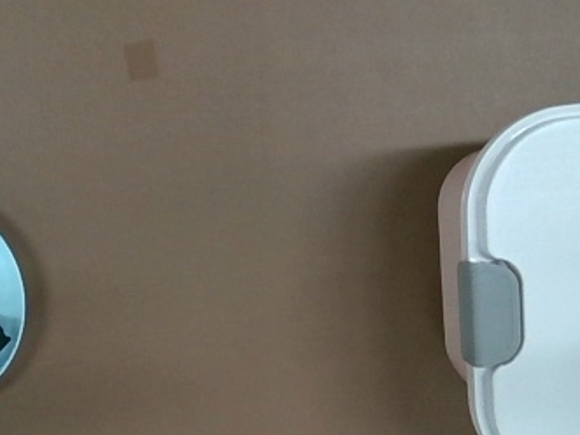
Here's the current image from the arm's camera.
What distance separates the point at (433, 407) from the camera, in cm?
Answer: 58 centimeters
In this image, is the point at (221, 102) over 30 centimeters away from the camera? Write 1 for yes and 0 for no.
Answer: 1
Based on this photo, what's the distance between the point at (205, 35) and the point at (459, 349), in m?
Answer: 0.30 meters
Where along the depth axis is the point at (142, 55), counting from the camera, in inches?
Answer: 21 inches
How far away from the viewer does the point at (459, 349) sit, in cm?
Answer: 44 centimeters
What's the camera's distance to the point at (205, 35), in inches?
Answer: 21 inches
